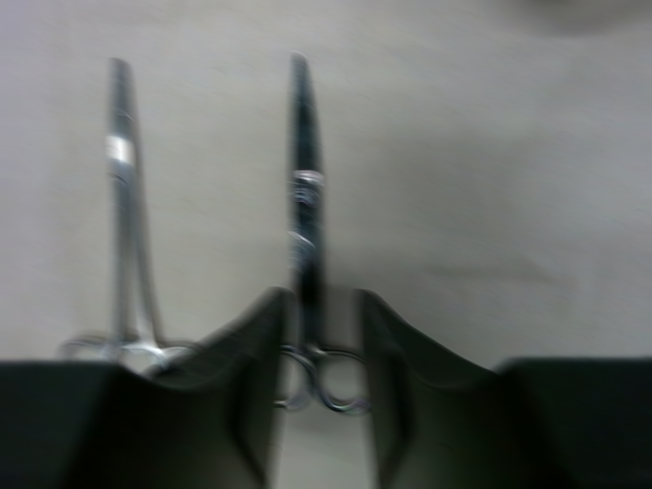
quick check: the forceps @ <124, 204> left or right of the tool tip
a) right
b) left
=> b
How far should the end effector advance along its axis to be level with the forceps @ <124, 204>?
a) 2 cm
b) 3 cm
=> b
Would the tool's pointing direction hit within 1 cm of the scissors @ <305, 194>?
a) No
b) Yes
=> a
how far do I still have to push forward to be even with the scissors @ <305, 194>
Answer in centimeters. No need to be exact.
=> 3 cm
